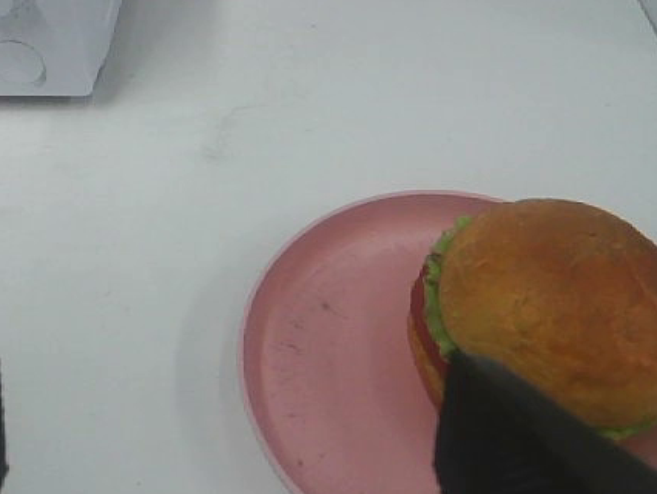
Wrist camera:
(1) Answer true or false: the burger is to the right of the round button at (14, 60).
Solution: True
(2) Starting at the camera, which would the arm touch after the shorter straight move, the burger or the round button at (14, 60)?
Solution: The burger
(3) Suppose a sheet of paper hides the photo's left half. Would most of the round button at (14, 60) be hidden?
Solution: Yes
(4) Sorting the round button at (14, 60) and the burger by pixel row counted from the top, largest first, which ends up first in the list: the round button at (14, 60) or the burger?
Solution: The burger
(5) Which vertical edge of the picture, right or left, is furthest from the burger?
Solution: Left
